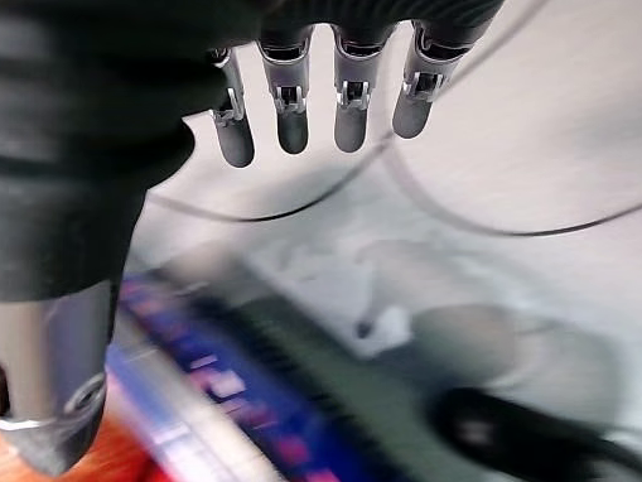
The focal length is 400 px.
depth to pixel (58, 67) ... 3.8 centimetres.
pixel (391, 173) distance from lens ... 59.1 centimetres.
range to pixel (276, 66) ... 14.3 centimetres.
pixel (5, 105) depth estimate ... 3.9 centimetres.
